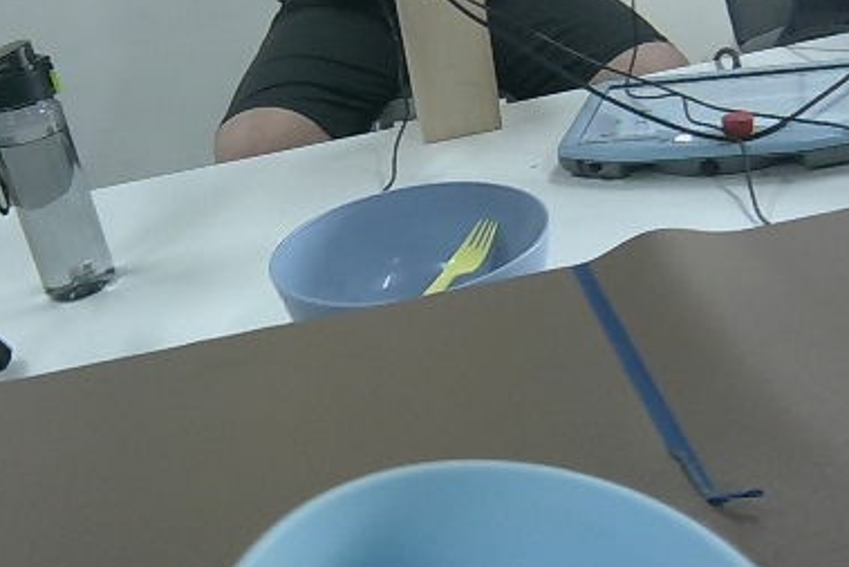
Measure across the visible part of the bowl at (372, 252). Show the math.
Real size ≈ 19.6 cm
Opposite edges: (269, 272), (547, 213)
Size in the image = sqrt((547 - 269)^2 + (272 - 213)^2) = 284 px
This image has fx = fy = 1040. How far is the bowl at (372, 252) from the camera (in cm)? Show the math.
Distance = focal length * real size / size in the image = 1040 * 19.6 / 284 = 71.8 cm
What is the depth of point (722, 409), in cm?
46.7
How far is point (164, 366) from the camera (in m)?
0.604
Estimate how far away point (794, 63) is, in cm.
109.2
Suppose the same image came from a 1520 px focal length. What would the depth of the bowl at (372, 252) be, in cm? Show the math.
Distance = focal length * real size / size in the image = 1520 * 19.6 / 284 = 104.9 cm
